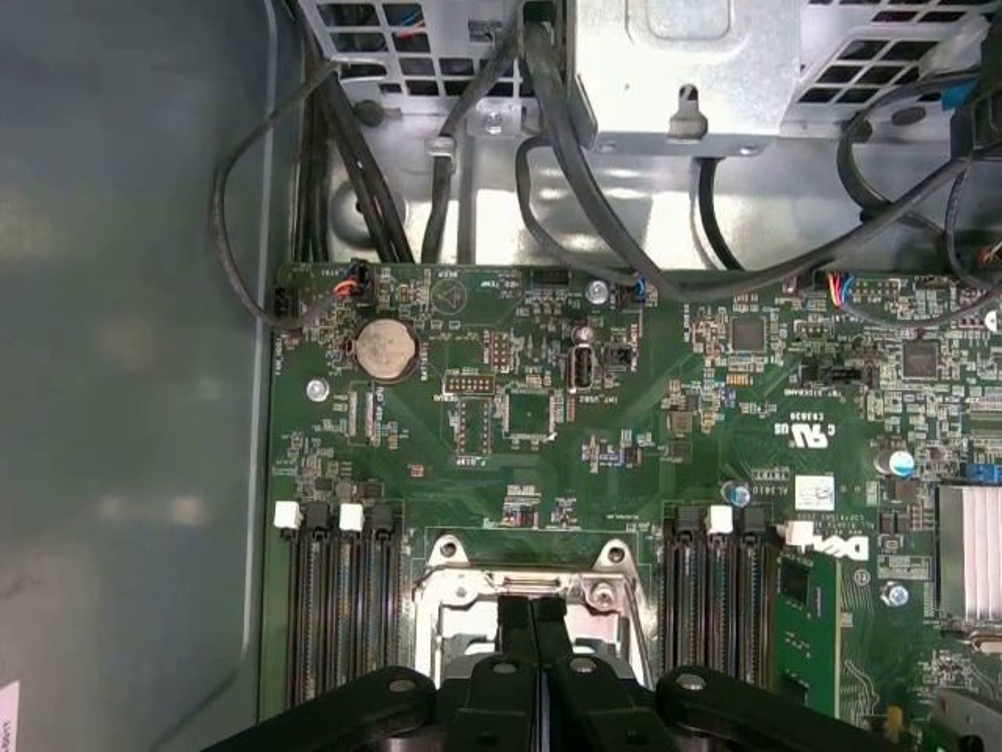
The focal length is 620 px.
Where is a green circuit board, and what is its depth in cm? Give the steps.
Pixel: (551, 422)
Endpoints: (269, 487), (937, 514)
Apparent size = sqrt((937 - 269)^2 + (514 - 487)^2) = 669 px
Physical size: about 22.5 cm
Depth = focal length * physical size / apparent size = 620 * 22.5 / 669 = 20.9 cm
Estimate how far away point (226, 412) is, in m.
0.188
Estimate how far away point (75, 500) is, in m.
0.123
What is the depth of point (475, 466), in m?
0.210
